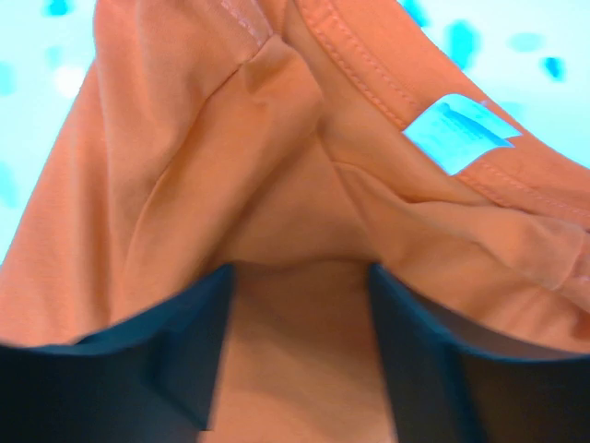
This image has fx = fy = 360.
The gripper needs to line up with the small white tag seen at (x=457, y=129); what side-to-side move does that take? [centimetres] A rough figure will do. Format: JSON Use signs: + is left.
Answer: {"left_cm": -6}
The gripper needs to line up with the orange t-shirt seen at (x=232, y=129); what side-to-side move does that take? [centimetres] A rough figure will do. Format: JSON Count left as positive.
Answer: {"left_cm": 2}
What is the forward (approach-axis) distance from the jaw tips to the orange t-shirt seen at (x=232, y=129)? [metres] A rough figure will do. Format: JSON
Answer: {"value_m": 0.02}
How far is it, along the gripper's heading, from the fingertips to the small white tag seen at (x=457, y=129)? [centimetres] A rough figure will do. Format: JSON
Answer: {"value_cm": 3}
